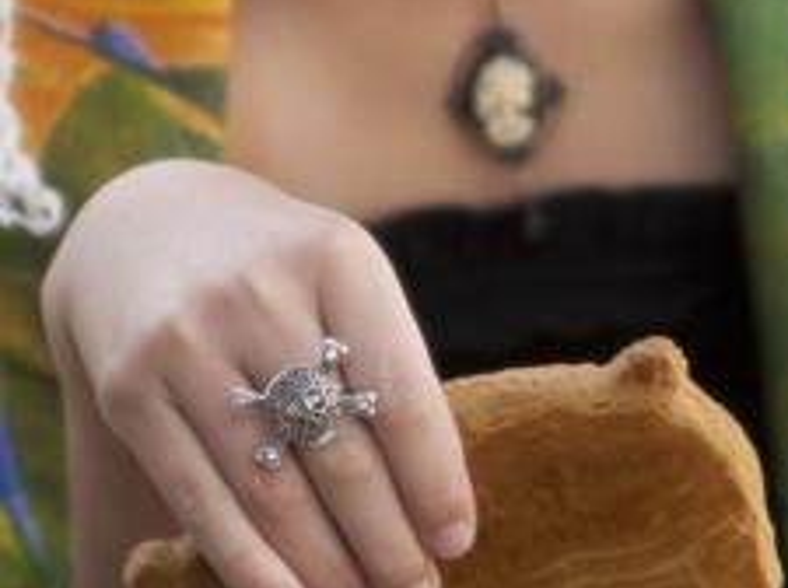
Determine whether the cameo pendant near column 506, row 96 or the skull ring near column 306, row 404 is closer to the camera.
The skull ring
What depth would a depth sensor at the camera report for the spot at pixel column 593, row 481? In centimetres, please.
~69.8 cm
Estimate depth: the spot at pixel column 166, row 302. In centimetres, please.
~72.4 cm
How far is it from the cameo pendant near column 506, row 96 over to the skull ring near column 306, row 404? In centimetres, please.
~33.0 cm
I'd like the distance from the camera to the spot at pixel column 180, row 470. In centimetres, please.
~70.4 cm
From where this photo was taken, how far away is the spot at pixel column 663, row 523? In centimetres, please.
~70.7 cm
